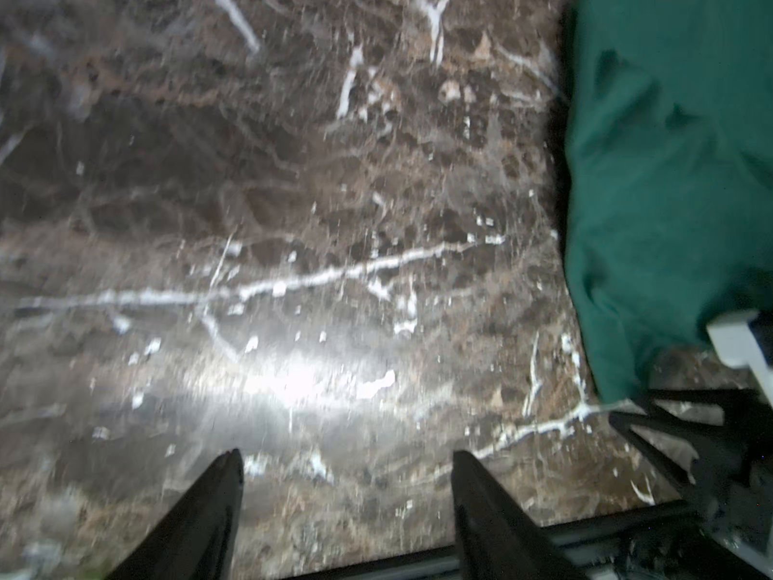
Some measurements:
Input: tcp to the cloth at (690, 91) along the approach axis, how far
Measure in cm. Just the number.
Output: 22.1
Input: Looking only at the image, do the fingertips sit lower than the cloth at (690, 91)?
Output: yes
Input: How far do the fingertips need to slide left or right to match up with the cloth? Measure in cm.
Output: 27.0 to the right
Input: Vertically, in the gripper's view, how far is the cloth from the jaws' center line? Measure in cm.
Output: 9.7 up
